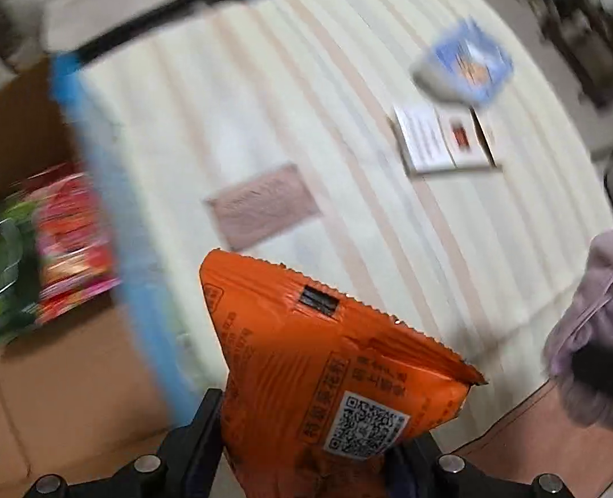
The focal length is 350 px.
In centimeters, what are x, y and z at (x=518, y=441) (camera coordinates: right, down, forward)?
(20.5, 17.3, 24.7)

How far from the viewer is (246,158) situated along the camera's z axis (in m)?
0.260

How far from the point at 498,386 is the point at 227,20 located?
0.421 metres

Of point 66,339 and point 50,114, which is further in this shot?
point 66,339

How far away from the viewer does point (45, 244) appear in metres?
0.189

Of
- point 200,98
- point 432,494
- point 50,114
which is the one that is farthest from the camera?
point 200,98

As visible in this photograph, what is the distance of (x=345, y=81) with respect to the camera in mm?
280

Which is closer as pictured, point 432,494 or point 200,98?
point 432,494

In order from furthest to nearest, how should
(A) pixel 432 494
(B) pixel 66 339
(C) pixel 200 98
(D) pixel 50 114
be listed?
(C) pixel 200 98 > (B) pixel 66 339 > (D) pixel 50 114 > (A) pixel 432 494

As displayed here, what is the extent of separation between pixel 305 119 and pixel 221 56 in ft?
0.336

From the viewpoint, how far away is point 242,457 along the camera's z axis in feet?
0.266

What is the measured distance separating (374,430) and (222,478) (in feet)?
0.696

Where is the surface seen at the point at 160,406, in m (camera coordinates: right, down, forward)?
(-0.106, 0.110, 0.214)

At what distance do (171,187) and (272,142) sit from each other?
8.5 centimetres

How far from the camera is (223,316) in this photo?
81 millimetres

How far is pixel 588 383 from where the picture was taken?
10.4 centimetres

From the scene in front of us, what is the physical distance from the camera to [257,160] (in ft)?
0.853

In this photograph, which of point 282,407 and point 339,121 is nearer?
point 282,407

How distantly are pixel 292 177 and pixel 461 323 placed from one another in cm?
17.6

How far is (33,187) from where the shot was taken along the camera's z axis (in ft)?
0.658

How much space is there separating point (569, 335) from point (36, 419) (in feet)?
1.214

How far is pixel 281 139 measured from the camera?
0.869ft

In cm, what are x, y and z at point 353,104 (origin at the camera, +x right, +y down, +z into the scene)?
(4.0, -12.4, 27.7)
